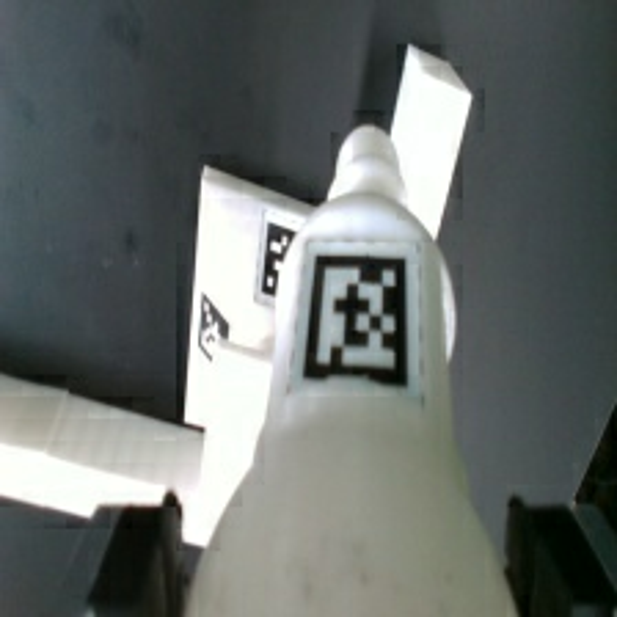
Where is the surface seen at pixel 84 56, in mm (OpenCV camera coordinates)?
(-102, -62, 195)

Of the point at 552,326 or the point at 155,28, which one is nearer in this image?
the point at 155,28

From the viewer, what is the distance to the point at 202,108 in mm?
205

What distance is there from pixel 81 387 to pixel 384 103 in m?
0.188

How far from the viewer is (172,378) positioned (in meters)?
0.248

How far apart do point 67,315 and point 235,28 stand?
0.126 meters

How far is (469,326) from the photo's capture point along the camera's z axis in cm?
24.9

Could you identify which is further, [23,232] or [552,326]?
[552,326]

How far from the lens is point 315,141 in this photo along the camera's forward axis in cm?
21.2

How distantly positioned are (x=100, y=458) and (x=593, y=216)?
0.273m

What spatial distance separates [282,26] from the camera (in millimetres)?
196

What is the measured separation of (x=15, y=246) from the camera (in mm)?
220

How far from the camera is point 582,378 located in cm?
26.5

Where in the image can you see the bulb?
[359, 359]

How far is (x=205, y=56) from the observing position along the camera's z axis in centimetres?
19.8

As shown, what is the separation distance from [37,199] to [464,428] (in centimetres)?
24.7

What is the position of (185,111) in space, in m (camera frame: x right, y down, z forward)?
(-0.060, -0.051, 0.204)

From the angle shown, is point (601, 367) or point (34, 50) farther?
point (601, 367)
